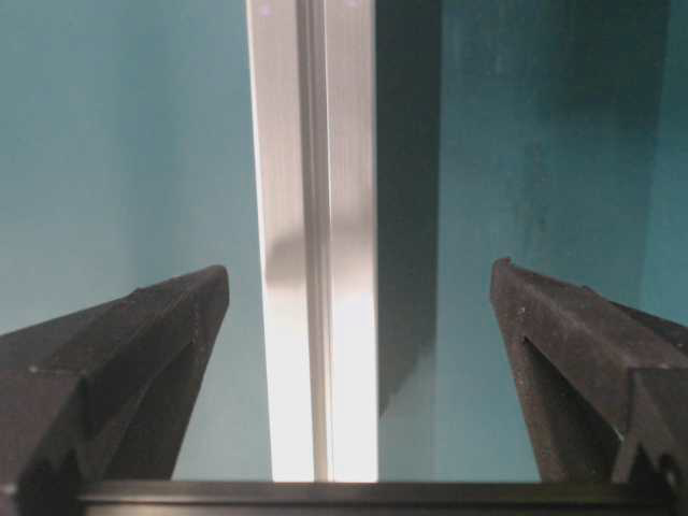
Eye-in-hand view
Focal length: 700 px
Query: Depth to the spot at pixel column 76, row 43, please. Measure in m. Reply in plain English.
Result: Estimated at 0.21 metres.
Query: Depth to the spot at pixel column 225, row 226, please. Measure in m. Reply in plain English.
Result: Estimated at 0.23 metres.
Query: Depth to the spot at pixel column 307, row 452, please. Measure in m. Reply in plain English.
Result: Estimated at 0.19 metres.
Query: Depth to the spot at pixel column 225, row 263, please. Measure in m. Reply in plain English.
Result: Estimated at 0.23 metres.
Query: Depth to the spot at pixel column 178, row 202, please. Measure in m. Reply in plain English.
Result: Estimated at 0.22 metres.
